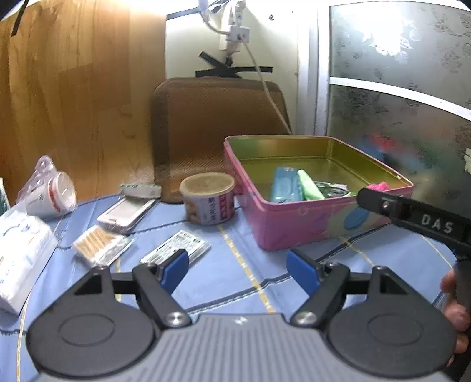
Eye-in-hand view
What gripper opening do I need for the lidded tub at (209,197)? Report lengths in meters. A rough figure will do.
0.08 m
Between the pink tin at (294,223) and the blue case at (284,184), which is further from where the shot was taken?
the blue case
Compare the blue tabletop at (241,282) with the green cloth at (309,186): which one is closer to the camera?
the blue tabletop
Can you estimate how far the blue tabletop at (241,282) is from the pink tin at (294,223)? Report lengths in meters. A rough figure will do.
0.09 m
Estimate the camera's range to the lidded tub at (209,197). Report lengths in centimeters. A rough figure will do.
31 cm
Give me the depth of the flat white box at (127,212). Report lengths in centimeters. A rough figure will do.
33 cm
